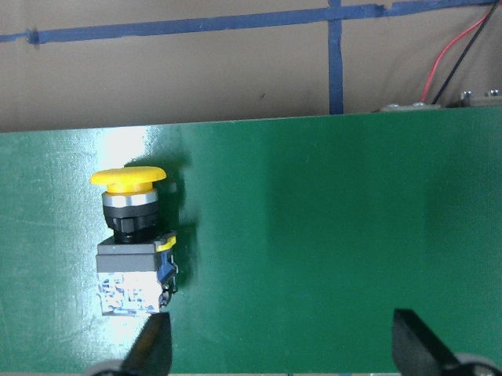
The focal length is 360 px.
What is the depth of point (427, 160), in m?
0.206
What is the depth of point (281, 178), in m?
0.213
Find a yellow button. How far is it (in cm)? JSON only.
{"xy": [126, 180], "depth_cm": 19.3}
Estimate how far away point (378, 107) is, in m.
0.273
